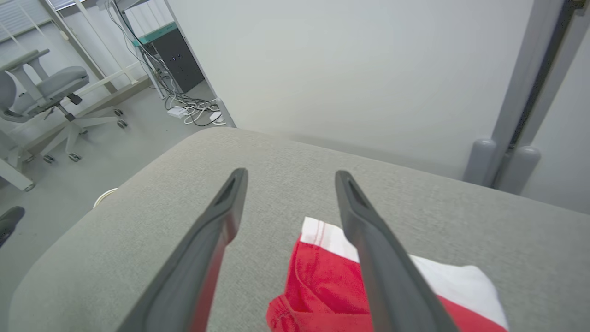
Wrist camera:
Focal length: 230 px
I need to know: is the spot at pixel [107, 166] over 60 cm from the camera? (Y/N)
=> Y
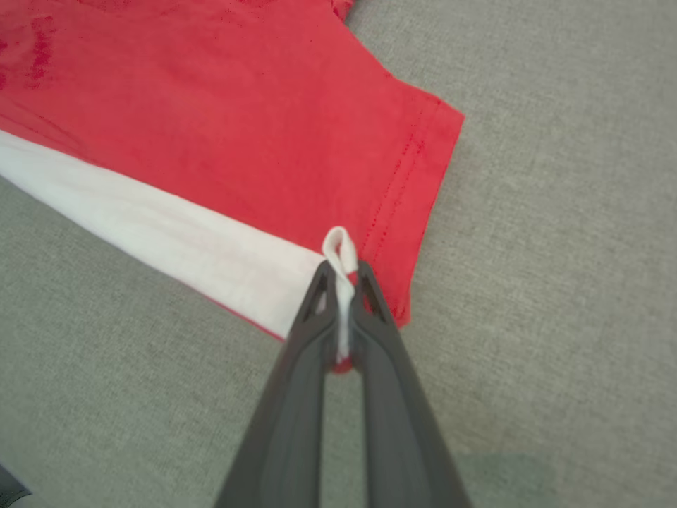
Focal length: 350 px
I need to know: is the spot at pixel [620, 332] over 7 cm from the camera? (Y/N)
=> Y
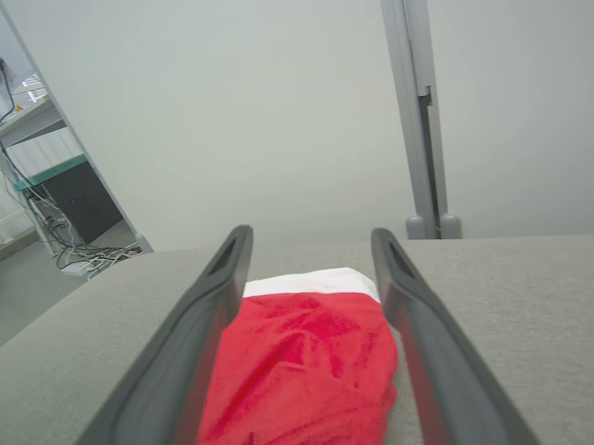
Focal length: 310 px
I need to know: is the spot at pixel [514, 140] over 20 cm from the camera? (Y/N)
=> Y
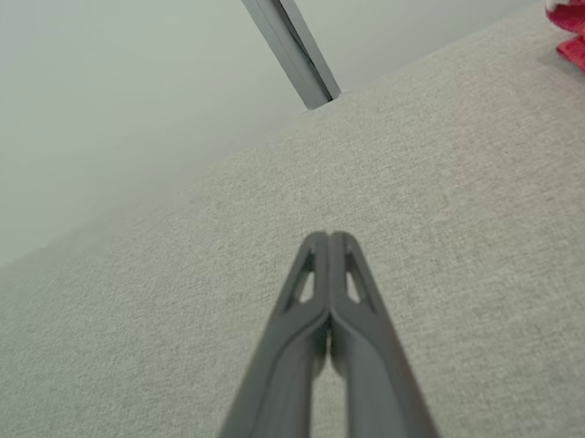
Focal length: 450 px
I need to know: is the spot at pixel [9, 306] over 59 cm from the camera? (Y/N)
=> N
